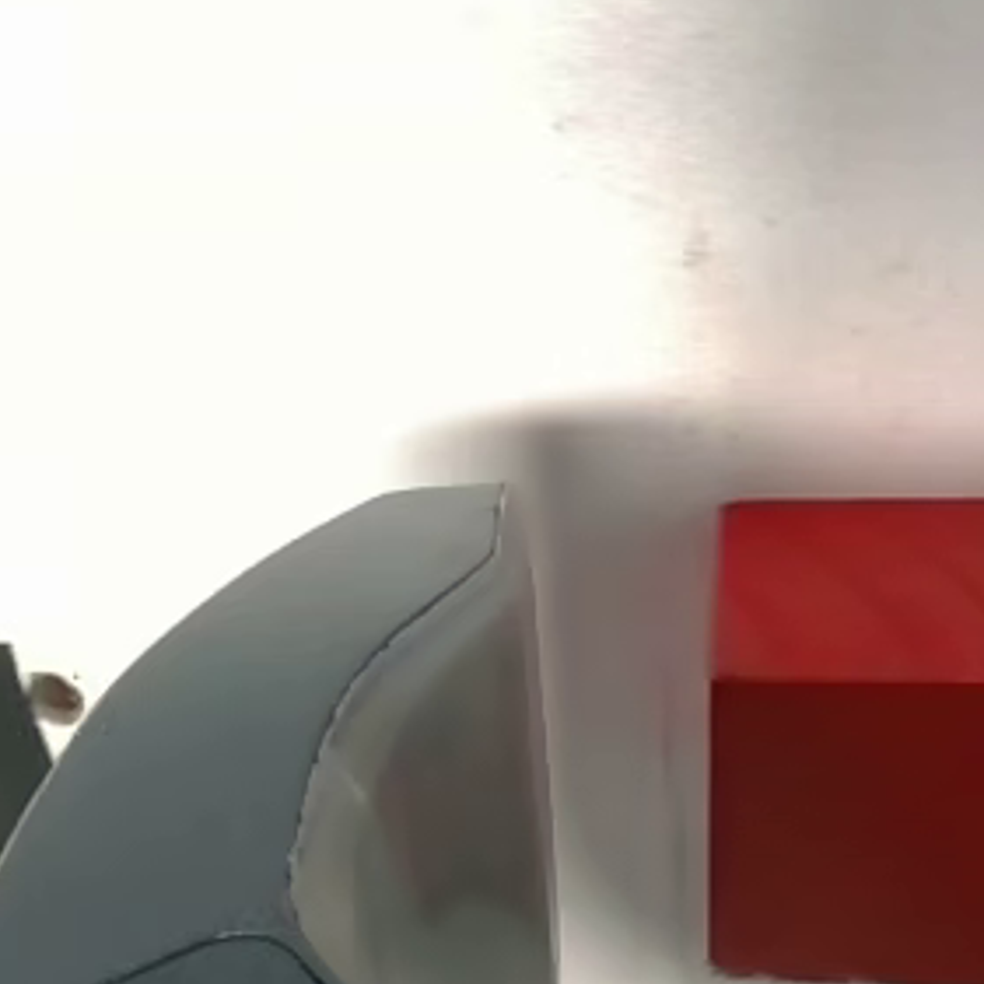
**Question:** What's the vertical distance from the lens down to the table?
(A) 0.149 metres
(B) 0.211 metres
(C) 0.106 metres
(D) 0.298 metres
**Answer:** A

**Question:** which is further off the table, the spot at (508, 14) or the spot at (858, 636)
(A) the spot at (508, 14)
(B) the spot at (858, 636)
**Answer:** B

